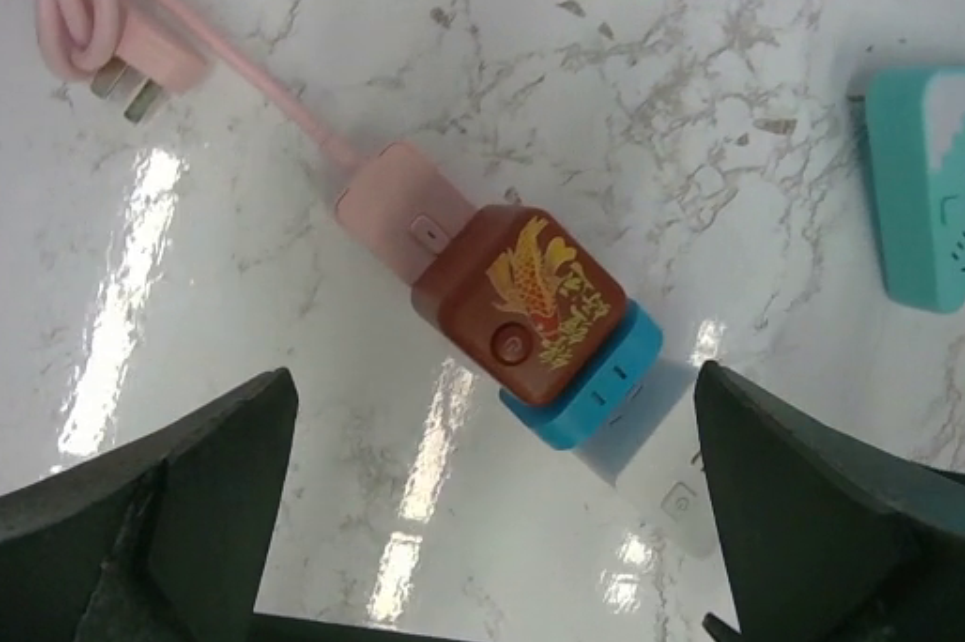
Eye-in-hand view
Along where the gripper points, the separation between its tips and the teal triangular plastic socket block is 0.21 m.
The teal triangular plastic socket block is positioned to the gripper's right.
